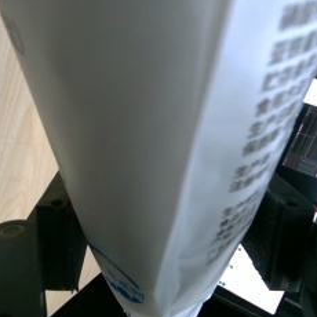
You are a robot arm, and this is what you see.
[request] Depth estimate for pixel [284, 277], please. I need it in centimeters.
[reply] 8.2
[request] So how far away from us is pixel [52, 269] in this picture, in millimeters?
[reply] 77
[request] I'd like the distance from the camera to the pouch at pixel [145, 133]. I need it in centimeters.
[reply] 4.8
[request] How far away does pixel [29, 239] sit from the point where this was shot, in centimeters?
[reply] 6.5
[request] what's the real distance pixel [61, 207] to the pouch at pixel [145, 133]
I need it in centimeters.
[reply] 4.0
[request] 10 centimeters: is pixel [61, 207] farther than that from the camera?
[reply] no
